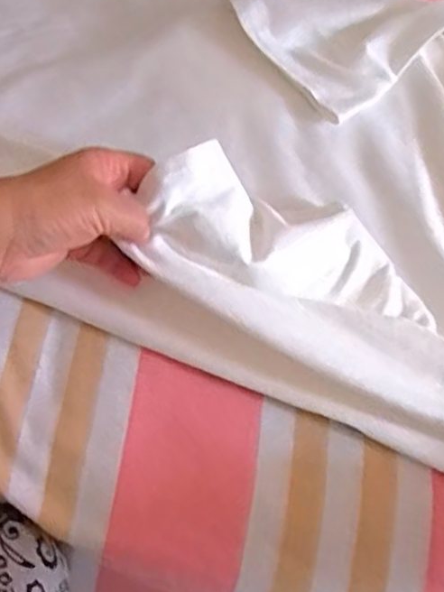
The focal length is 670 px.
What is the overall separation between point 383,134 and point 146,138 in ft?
0.53

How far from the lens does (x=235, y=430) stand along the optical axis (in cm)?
39.6

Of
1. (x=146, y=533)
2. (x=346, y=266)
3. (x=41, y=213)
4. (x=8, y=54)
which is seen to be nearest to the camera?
(x=41, y=213)

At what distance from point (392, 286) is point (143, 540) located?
21.0 cm

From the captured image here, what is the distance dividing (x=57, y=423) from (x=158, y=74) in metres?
0.26

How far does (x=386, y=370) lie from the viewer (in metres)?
0.39

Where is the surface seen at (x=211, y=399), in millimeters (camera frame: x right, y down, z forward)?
(-8, 57, 399)

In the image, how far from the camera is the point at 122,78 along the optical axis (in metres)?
0.48

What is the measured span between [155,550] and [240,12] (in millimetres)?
364

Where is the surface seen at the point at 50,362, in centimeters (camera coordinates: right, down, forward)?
(-10.3, 3.9, 39.5)

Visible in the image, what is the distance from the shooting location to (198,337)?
0.40 metres

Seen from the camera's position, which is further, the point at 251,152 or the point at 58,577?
the point at 251,152

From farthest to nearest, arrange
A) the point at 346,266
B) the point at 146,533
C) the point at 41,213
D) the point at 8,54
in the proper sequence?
1. the point at 8,54
2. the point at 346,266
3. the point at 146,533
4. the point at 41,213

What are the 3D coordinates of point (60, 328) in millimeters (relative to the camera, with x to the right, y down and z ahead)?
(-99, 19, 402)

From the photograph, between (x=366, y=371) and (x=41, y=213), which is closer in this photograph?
(x=41, y=213)

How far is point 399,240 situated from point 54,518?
0.904ft

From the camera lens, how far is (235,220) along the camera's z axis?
39.4 cm

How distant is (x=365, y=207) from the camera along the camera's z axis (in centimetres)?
46.6

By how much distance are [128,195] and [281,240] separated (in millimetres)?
93

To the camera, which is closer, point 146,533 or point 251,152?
point 146,533

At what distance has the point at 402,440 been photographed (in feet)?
1.32

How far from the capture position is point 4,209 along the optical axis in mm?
317

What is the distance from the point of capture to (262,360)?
0.39m
